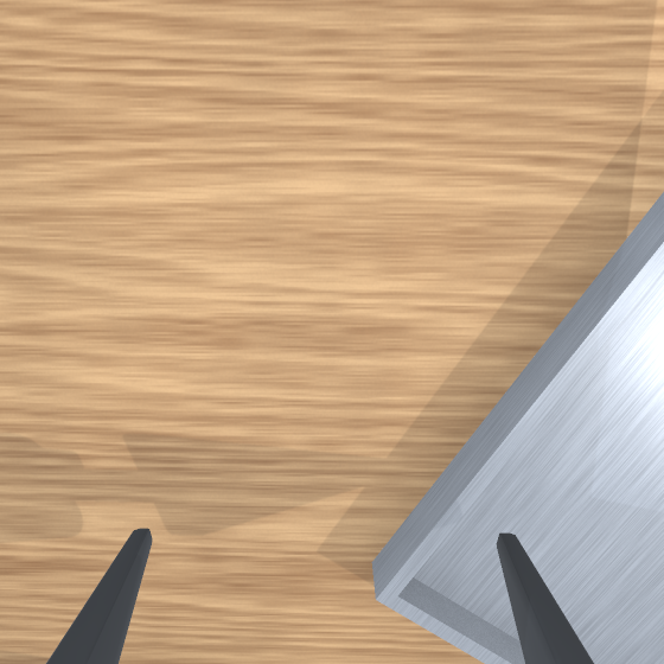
Which of the spot at pixel (x=166, y=541) and the spot at pixel (x=114, y=74) is the camera farther from? -> spot at pixel (x=166, y=541)
So how far away from us is the spot at pixel (x=259, y=468) in this picture in centimeters? Just the number. -> 15.8
How far is the spot at pixel (x=240, y=280) from where the picture was taken in centimeters? Just the number. -> 14.5
Could you check if the spot at pixel (x=374, y=612) is closer to the camera than 9.9 cm? -> no
